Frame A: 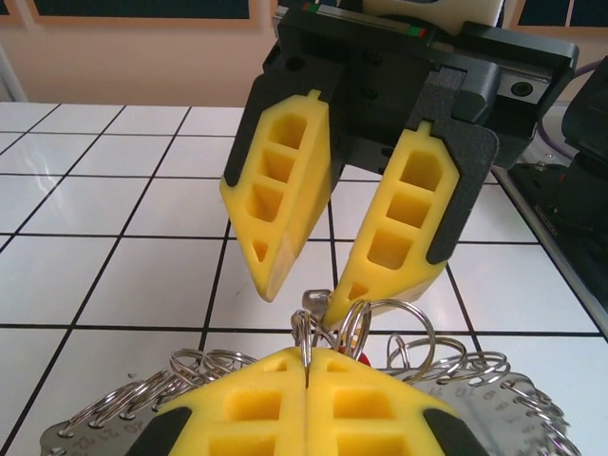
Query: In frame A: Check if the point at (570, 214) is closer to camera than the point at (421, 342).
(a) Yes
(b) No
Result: b
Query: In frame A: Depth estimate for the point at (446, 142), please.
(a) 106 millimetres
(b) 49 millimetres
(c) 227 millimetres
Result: a
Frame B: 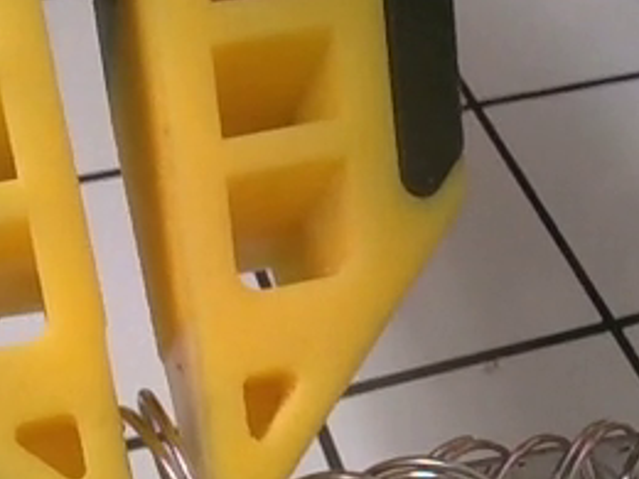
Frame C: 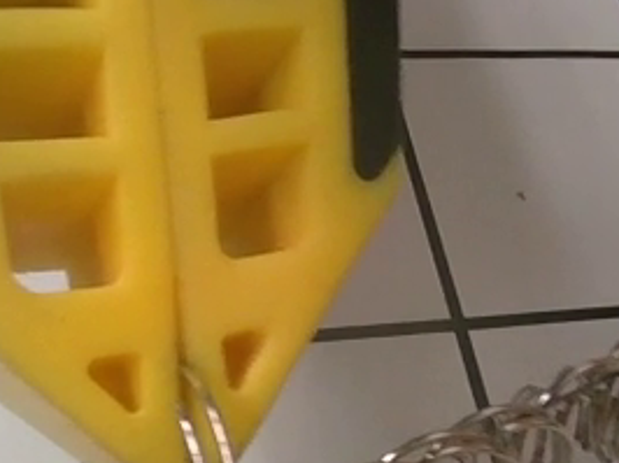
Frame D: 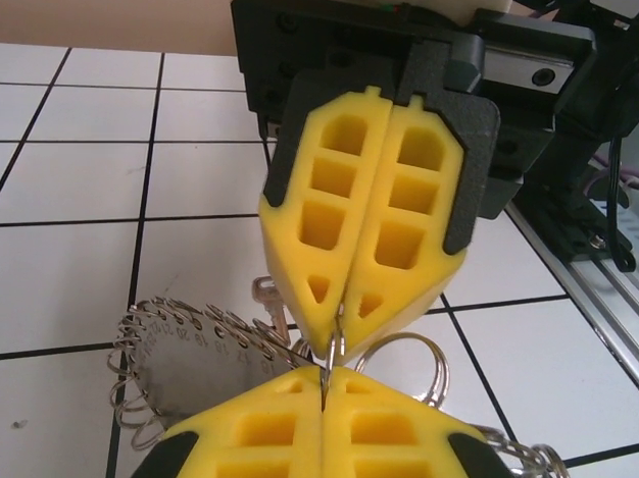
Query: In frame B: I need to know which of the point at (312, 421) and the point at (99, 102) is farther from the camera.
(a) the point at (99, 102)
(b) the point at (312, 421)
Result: a
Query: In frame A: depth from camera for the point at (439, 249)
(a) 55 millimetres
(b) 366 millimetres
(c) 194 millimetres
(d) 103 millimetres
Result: d
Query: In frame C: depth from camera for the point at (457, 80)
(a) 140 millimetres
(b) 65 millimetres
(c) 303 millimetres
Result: c
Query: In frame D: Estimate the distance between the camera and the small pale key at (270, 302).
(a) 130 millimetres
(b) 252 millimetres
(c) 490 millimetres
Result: b
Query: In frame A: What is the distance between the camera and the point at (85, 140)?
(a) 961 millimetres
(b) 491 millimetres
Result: b
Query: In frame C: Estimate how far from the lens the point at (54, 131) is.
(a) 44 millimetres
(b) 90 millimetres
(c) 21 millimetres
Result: b
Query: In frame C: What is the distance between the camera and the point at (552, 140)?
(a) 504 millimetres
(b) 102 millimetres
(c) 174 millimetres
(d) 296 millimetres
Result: d
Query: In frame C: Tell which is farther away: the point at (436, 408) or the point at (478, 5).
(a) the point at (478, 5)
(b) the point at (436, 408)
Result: a
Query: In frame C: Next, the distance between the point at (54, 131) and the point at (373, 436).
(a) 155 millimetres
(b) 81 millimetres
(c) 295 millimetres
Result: a
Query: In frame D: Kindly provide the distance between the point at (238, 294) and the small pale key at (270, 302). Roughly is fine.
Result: 21 millimetres.
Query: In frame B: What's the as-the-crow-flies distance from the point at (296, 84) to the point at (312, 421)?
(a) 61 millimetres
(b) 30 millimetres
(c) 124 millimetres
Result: b
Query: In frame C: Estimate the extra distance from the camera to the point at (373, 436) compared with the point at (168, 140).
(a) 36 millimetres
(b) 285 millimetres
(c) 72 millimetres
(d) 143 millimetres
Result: d
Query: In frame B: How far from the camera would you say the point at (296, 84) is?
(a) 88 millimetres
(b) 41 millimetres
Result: a
